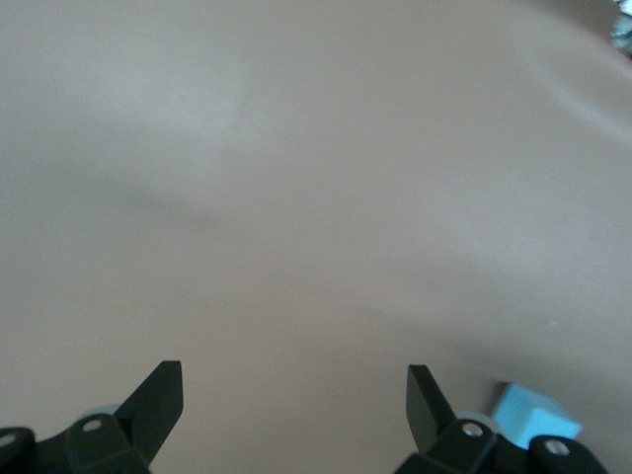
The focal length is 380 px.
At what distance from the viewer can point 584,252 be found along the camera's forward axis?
473 mm

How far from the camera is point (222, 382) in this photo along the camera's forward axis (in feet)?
1.704

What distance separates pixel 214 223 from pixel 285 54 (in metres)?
0.228

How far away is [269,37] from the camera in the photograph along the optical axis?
464 mm

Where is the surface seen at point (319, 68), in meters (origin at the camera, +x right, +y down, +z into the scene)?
(0.000, -0.211, 0.466)

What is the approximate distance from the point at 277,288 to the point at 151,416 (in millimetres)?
378

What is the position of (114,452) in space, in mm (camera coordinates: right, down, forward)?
(-49, 50, 90)

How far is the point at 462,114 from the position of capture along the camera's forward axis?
463 mm

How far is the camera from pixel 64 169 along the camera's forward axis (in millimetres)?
496

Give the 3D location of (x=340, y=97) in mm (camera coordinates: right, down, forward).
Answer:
(26, -177, 469)

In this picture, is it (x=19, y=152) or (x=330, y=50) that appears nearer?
(x=330, y=50)

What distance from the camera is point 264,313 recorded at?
50.6 centimetres

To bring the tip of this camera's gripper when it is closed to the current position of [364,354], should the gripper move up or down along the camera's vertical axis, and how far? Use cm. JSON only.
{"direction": "down", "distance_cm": 8.7}

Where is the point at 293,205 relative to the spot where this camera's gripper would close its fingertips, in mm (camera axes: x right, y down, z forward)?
(-22, -107, 323)

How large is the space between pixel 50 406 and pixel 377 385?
1.513 ft

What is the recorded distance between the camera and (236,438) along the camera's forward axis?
52.8 cm

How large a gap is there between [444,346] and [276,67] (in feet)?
1.353

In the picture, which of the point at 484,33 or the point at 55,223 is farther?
the point at 55,223

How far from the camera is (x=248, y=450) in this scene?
0.529 metres

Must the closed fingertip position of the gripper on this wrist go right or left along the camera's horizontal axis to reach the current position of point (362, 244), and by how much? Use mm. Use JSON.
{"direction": "right", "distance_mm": 66}

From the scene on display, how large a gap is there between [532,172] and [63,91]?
23.56 inches

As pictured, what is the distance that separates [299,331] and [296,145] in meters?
0.240

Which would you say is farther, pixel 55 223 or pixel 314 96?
pixel 55 223

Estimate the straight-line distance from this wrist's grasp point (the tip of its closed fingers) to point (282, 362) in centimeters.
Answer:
36.4

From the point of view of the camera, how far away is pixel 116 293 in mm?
513
